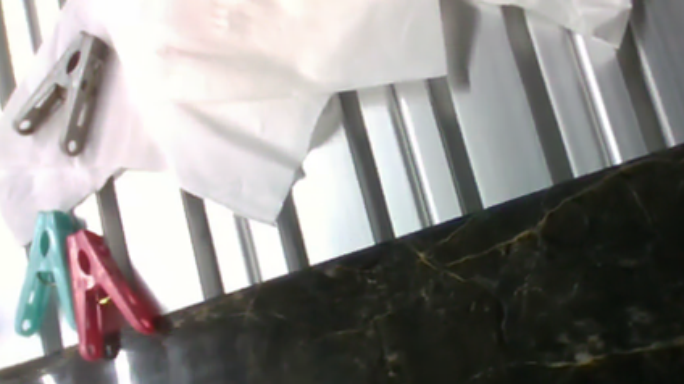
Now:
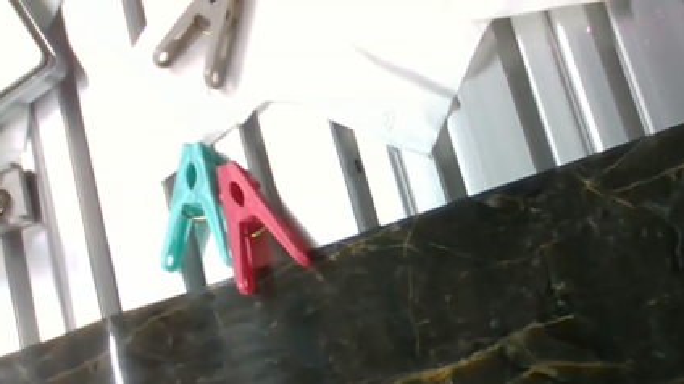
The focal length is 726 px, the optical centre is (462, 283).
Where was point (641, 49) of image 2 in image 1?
[478, 122]
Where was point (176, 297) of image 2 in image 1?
[34, 360]
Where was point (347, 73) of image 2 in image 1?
[196, 143]
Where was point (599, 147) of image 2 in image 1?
[435, 220]
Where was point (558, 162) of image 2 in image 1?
[396, 234]
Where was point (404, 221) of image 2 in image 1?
[246, 290]
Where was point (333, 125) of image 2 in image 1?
[183, 193]
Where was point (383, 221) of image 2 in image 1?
[227, 289]
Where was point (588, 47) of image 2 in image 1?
[428, 121]
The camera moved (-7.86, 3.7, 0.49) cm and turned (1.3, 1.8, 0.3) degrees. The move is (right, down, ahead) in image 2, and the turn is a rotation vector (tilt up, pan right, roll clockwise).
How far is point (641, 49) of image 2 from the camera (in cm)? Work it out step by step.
Same point in image 1: (478, 122)
Lens distortion: small
Corrected for the turn = (478, 122) rotated by (-1.3, -1.8, -0.3) degrees = (454, 139)
Disparity in x = 454 - 641 = -187 px
Pixels from centre = 454 - 462 = -8 px
Depth = (focal length · move right - pixels from centre · move ahead) / disparity = (726 · (-7.86) - (-8) · 0.49) / (-187) = (-5706.36 - (-3.92)) / (-187) = -5702.44 / (-187) = 30.5 cm
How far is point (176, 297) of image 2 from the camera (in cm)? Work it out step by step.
Same point in image 1: (34, 360)
Lens distortion: small
Corrected for the turn = (34, 360) rotated by (-1.3, -1.8, -0.3) degrees = (2, 381)
Disparity in x = 2 - 176 = -174 px
Pixels from centre = 2 - 462 = -460 px
Depth = (focal length · move right - pixels from centre · move ahead) / disparity = (726 · (-7.86) - (-460) · 0.49) / (-174) = (-5706.36 - (-225.4)) / (-174) = -5480.96 / (-174) = 31.5 cm
